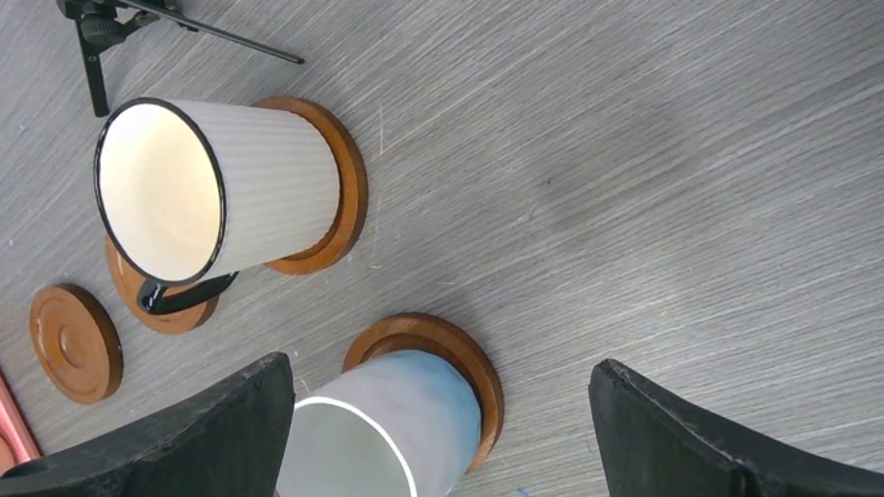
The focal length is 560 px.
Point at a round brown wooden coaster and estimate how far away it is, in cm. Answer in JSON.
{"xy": [76, 340], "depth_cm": 48.6}
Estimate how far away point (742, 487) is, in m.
0.073
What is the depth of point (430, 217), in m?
0.323
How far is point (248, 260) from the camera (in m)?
0.287
